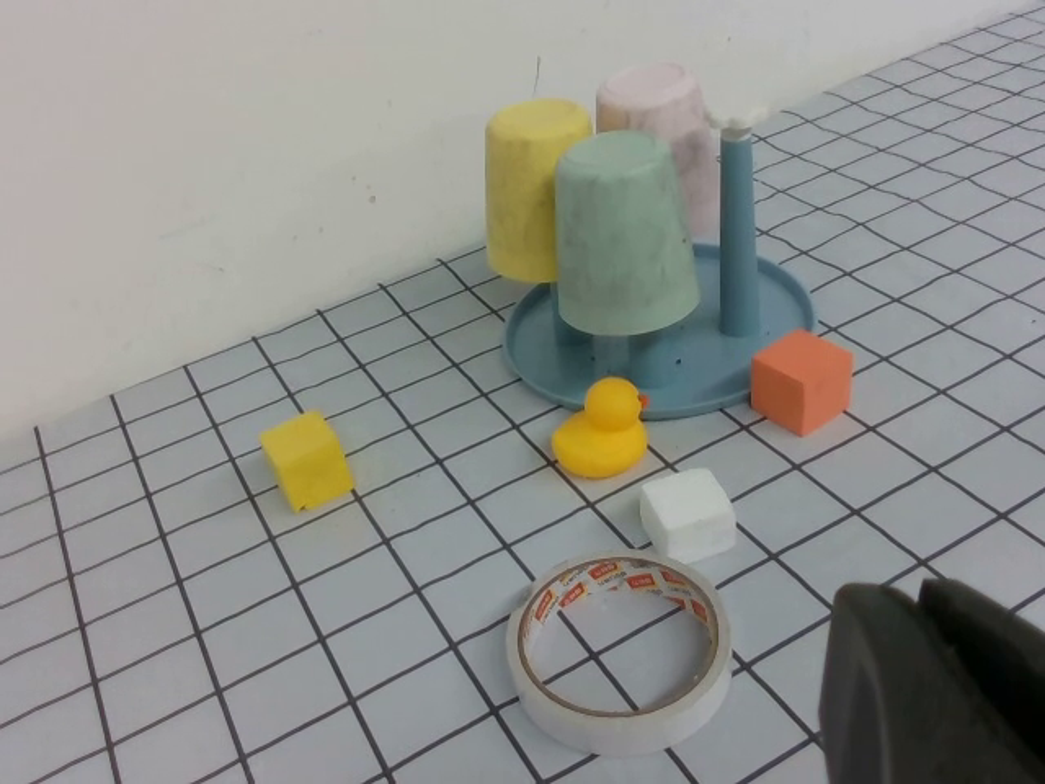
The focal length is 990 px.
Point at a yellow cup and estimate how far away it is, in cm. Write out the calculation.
Position in the image: (531, 134)
Edges: (503, 275), (547, 99)
Size in pixels = √((547 − 503)² + (275 − 99)²) = 181 px
True size ≈ 10.0 cm
Depth = focal length × true size ÷ size in pixels = 990 × 10.0 ÷ 181 = 54.7 cm
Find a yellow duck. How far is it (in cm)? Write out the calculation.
Position in the image: (600, 441)
Edges: (574, 474), (639, 392)
Size in pixels = √((639 − 574)² + (474 − 392)²) = 105 px
True size ≈ 5.3 cm
Depth = focal length × true size ÷ size in pixels = 990 × 5.3 ÷ 105 = 50.0 cm
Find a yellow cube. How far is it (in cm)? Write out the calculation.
Position in the image: (302, 448)
Edges: (289, 419), (326, 500)
Size in pixels = √((326 − 289)² + (500 − 419)²) = 89 px
True size ≈ 4.7 cm
Depth = focal length × true size ÷ size in pixels = 990 × 4.7 ÷ 89 = 52.3 cm
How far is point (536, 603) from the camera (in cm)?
43.2
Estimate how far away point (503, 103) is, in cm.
71.1
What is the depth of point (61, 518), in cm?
55.5
